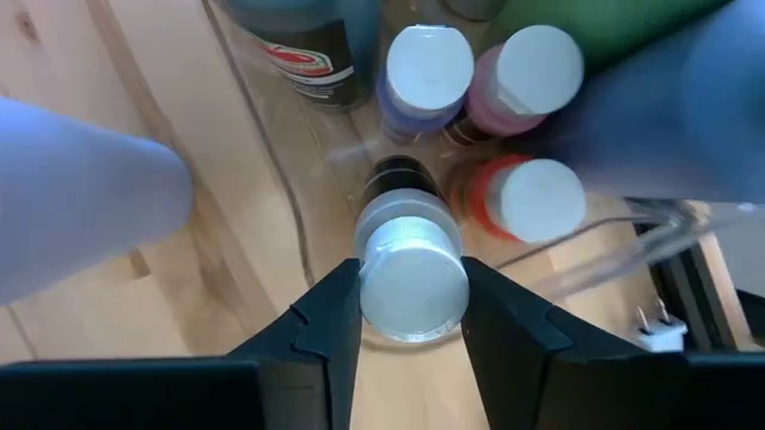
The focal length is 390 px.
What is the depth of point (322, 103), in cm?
19.1
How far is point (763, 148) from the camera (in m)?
0.08
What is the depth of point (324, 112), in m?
0.22
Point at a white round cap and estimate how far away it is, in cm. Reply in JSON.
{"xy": [412, 275], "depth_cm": 9.1}
